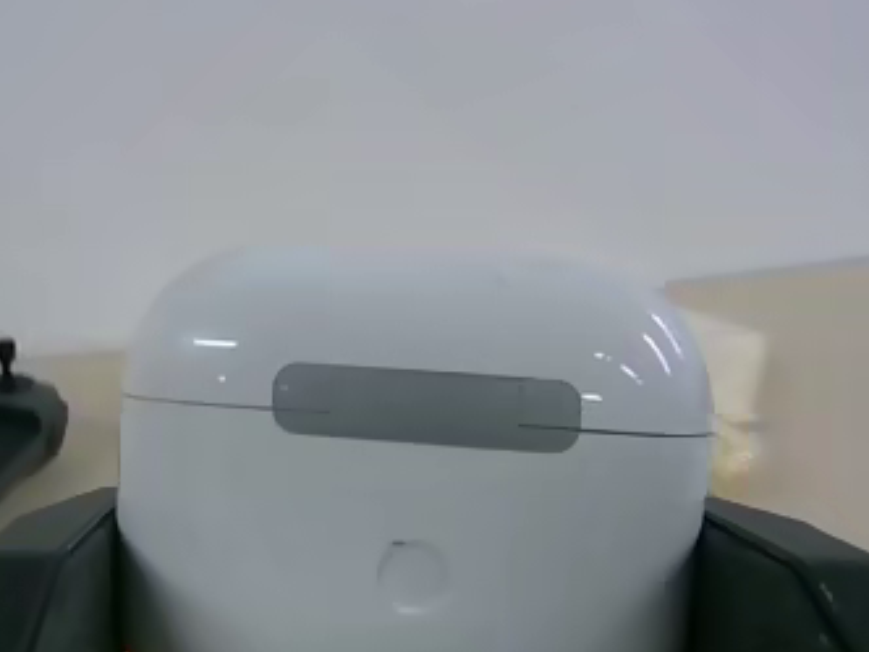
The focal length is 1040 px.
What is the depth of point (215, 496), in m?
0.088
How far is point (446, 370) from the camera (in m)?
0.085
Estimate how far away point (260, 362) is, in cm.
8.7
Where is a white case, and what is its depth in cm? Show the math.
Pixel: (414, 480)
Edge pixels: (121, 488), (699, 513)
Size in pixels = sqrt((699 - 121)**2 + (513 - 488)**2) = 579 px
Real size ~ 5.0 cm
Depth = focal length * real size / size in pixels = 1040 * 5.0 / 579 = 9.0 cm
